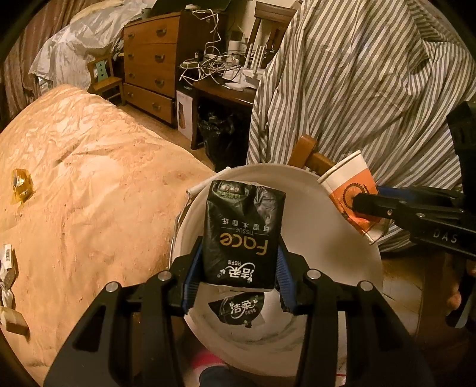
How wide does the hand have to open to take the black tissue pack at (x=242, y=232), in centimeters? About 4.5cm, judging by the image.
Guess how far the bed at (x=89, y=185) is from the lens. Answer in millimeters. Looks like 199mm.
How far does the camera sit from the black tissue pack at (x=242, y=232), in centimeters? The black tissue pack at (x=242, y=232) sits about 10.3cm away.
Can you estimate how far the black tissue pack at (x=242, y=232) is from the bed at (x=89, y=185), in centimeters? 24.6cm
